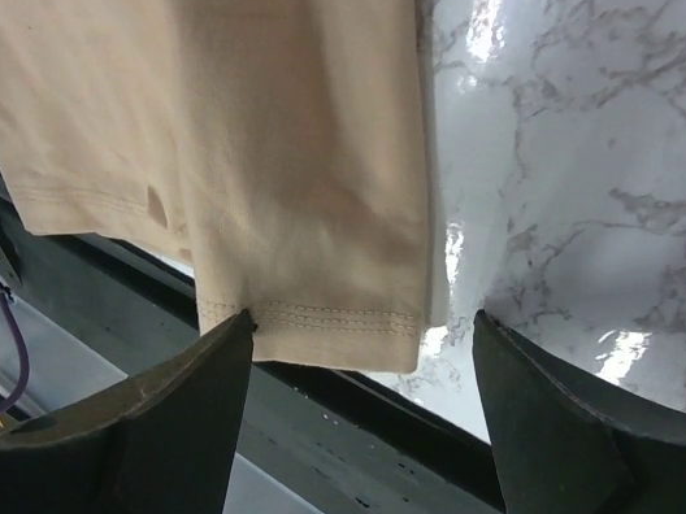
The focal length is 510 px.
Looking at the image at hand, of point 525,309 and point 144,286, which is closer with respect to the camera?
point 525,309

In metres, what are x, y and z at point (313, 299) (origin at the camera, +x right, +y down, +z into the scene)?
(-0.009, 0.013, 0.154)

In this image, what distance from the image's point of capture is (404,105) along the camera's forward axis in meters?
0.12

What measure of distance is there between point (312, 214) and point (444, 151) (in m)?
0.04

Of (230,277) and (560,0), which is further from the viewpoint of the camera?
(230,277)

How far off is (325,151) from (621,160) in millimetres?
71

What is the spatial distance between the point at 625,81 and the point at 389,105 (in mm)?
51

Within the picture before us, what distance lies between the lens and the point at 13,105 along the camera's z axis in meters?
0.23

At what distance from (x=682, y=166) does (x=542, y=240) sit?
3.5 cm

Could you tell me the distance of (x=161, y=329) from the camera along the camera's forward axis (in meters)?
0.30

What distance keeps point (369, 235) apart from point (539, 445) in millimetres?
71

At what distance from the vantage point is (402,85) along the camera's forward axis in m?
0.12

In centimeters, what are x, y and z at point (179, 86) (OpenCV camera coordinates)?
(-4.1, -4.3, 13.0)

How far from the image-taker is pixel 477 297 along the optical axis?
14.5cm

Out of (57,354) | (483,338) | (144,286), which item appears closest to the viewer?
(483,338)

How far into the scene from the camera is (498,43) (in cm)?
10.1

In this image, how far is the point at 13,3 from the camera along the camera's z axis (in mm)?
191

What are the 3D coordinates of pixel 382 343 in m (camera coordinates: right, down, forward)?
(0.012, 0.026, 0.156)

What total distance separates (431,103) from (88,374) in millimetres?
447

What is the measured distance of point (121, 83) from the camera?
17.9 cm

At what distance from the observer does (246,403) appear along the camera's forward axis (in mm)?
288

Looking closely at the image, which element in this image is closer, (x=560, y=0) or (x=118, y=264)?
(x=560, y=0)

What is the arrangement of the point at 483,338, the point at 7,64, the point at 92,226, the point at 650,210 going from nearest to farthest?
the point at 650,210 → the point at 483,338 → the point at 7,64 → the point at 92,226
